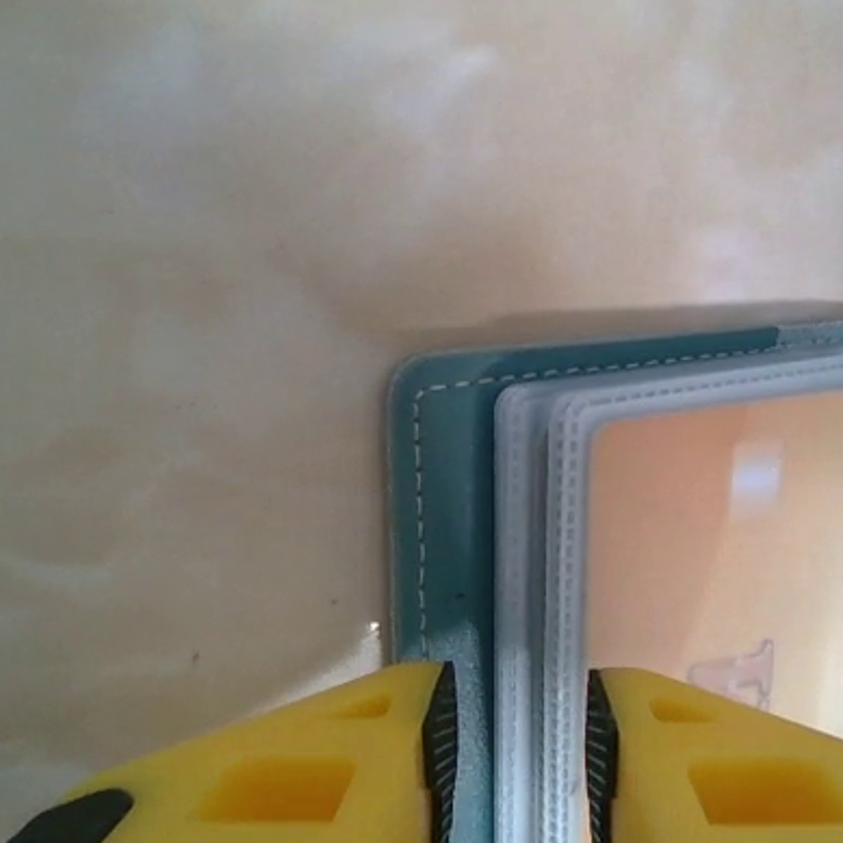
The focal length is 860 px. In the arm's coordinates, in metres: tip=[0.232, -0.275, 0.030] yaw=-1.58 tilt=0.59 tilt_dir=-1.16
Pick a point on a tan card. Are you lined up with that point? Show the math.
Tan card: pixel (735, 542)
Going straight down, the gripper lands at: (489, 673)
Gap right in the image ~ 0.034 m
Gap up in the image ~ 0.011 m
Image right, in the arm's axes = (cos(yaw), sin(yaw)) = (cos(-1.58), sin(-1.58)) = (-0.009, -1.000)
Image up, in the arm's axes = (-sin(yaw), cos(yaw)) = (1.000, -0.009)
Move = gap right * image right + gap up * image up = 0.034 * (-0.009, -1.000) + 0.011 * (1.000, -0.009) = (0.011, -0.034) m
New position = tip + move = (0.232, -0.275) + (0.011, -0.034) = (0.243, -0.309) m
Distance to move = sqrt(0.011**2 + (-0.034)**2) = 0.036 m
Lined up (within 0.02 m)? 0.036 >= 0.02, so no
